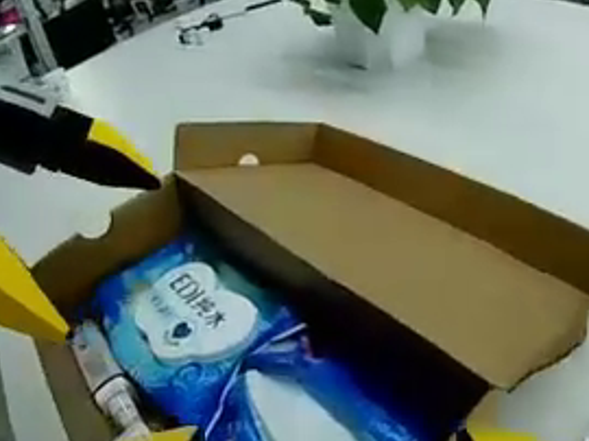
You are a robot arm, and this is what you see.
**Need the closer of the point at 158,31 and the point at 461,298 to the camera.**
The point at 461,298 is nearer the lens.

**Of the point at 59,14 and the point at 563,55, which sits deeper in the scene?**
The point at 59,14, by depth.

**Say how far the point at 92,171 is from the point at 461,298.**
About 0.201 metres.

**How far into the scene is the point at 55,300, counting from the camera?**
Approximately 0.323 metres.

**Estimate the real-world distance between the point at 457,322 and the point at 158,31.**
1.535 metres

**What's the z-distance of the point at 92,171 from the camera?**
0.219 metres.

